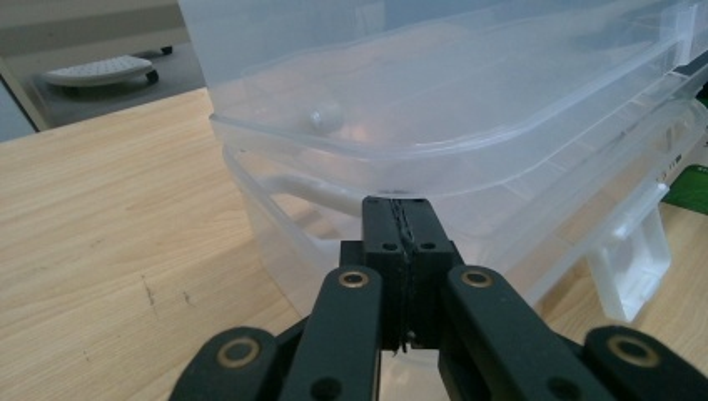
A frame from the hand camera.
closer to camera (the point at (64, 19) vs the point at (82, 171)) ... The point at (82, 171).
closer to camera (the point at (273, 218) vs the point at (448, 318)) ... The point at (448, 318).
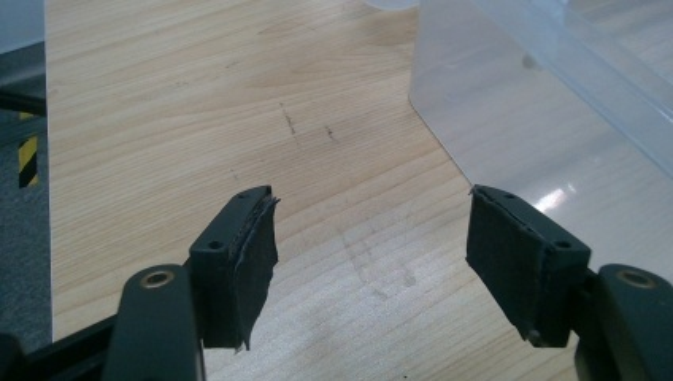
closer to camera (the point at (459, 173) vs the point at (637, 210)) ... The point at (637, 210).
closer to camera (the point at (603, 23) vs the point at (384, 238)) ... The point at (384, 238).
